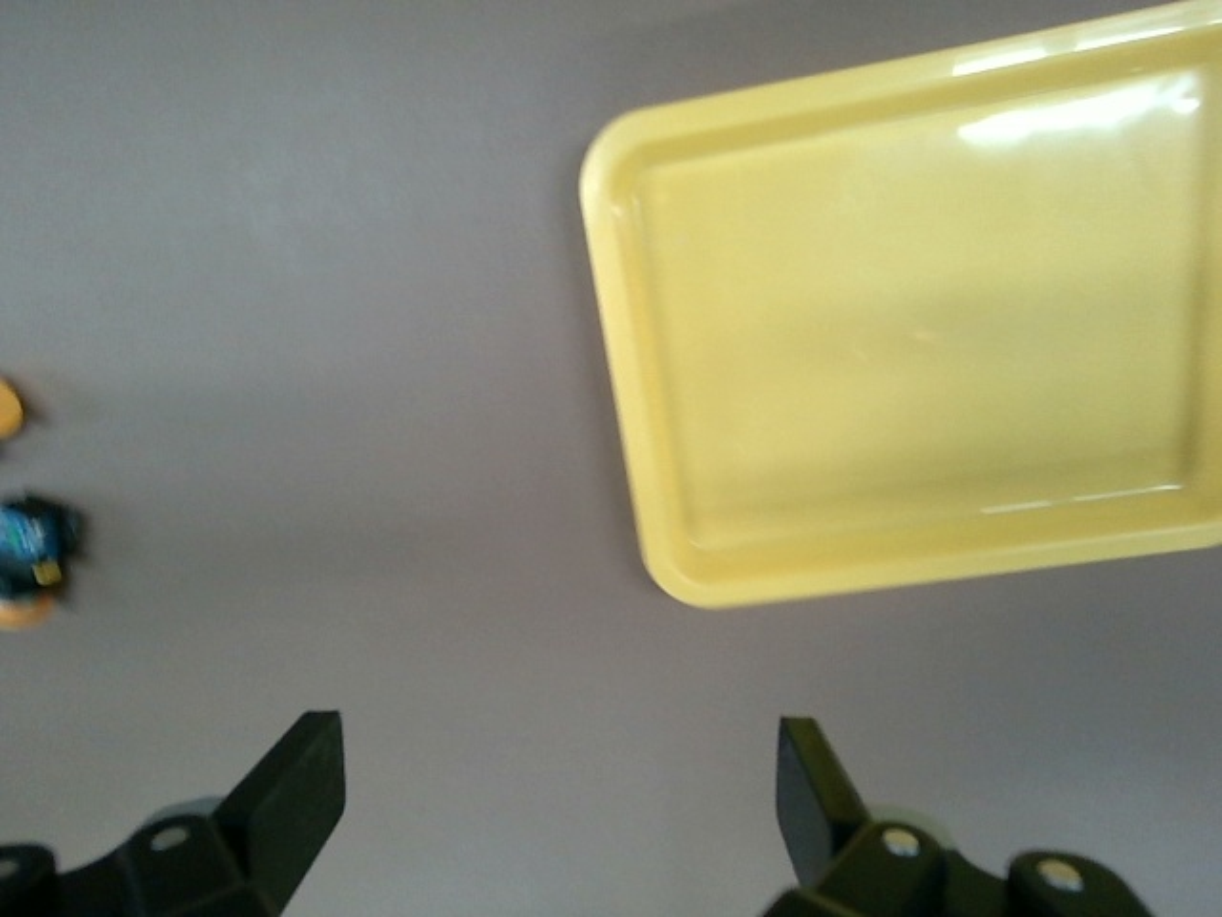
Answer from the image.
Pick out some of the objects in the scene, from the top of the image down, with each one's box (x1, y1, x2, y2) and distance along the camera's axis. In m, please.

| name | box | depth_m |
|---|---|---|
| yellow plastic tray | [580, 0, 1222, 606] | 0.392 |
| orange round object | [0, 380, 25, 439] | 0.436 |
| orange round object | [0, 594, 55, 630] | 0.466 |

